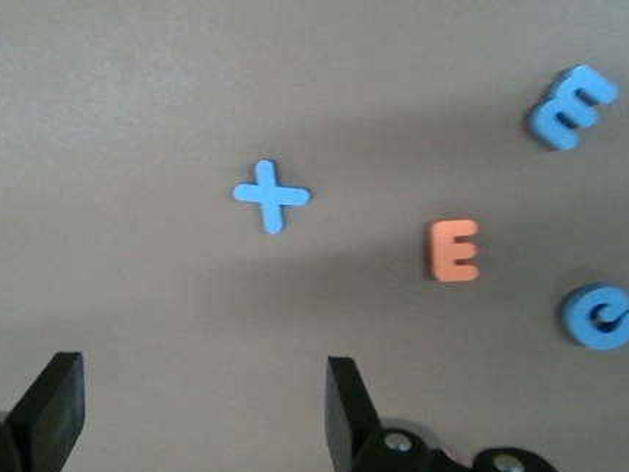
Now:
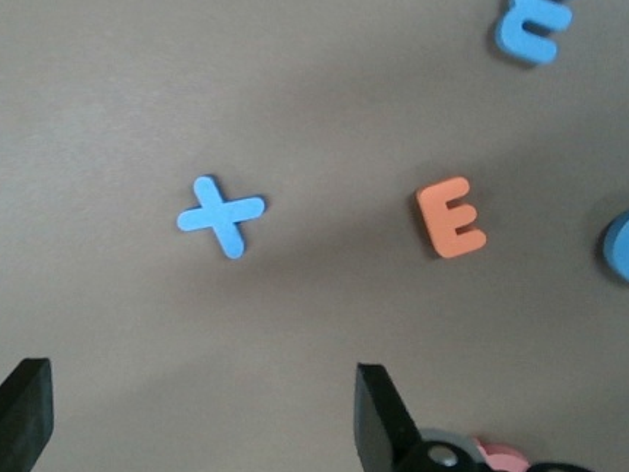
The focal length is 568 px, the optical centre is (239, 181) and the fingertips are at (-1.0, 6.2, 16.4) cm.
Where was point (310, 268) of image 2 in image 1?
[329, 259]
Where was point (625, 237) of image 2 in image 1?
[584, 304]
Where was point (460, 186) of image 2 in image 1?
[469, 227]
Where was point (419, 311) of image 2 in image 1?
[406, 319]
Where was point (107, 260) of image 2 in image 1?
[164, 206]
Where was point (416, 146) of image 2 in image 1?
[442, 186]
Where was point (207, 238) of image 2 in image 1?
[254, 211]
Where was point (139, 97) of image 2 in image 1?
[231, 80]
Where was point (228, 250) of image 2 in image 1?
[268, 226]
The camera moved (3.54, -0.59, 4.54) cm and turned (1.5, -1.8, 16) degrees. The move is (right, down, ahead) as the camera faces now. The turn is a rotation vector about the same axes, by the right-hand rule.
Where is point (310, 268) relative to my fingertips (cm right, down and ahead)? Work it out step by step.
Same point in image 1: (329, 259)
Lens distortion: small
With the camera's turn undone = (329, 259) rotated by (-1.5, 1.8, -16) degrees = (368, 244)
Parallax in x = 368 - 310 = 58 px
Pixels from centre = 368 - 239 = 129 px
Depth = (focal length × move right - pixels from centre × move ahead) / parallax = (568 × 3.54 - 129 × 4.54) / 58 = (2010.72 - 585.66) / 58 = 1425.06 / 58 = 24.6 cm
Right of the camera = (x - centre x) × depth / focal length = (310 - 239) × 24.6 / 568 = 3.1 cm
Down from the camera = (y - centre y) × depth / focal length = (268 - 181) × 24.6 / 568 = 3.8 cm
Offset = (right, down, depth) - fingertips = (3.1, 3.8, 24.6) - (-1.0, 6.2, 16.4) = (4.1, -2.4, 8.2) cm
Between the fingers? no
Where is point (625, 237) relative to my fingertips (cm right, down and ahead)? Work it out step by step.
Same point in image 1: (584, 304)
Lens distortion: small, but there's too little parallax to triangulate reliably
Depth by eye ≈ 22.9 cm
Right of the camera ≈ 15.8 cm
Down from the camera ≈ 2.3 cm
Offset = (right, down, depth) - fingertips = (15.8, 2.3, 22.9) - (-1.0, 6.2, 16.4) = (16.8, -3.9, 6.5) cm
Between the fingers? no
